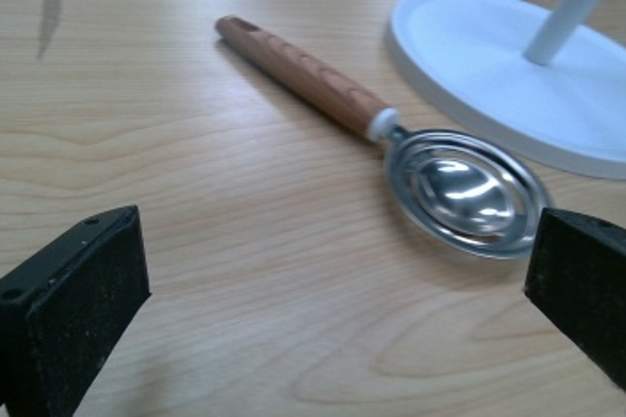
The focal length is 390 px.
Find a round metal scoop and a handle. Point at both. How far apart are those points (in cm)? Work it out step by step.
Round metal scoop: pixel (472, 196), depth ≈ 16.3 cm
Handle: pixel (305, 75), depth ≈ 19.3 cm
Difference in the image plane ≈ 9.3 cm
Depth difference = 19.3 − 16.3 = 3.0 cm
Distance = √(difference in the image plane² + depth difference²) = √(9.3² + 3.0²) = 9.8 cm
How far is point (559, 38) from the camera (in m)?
0.246
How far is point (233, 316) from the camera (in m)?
0.124
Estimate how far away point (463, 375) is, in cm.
12.5
